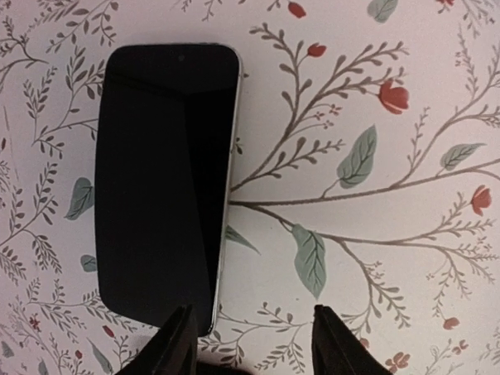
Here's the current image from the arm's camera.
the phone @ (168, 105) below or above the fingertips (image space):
above
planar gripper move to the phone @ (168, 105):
left 3.8cm, then up 6.4cm
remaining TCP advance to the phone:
5.9cm
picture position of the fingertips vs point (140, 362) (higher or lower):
higher
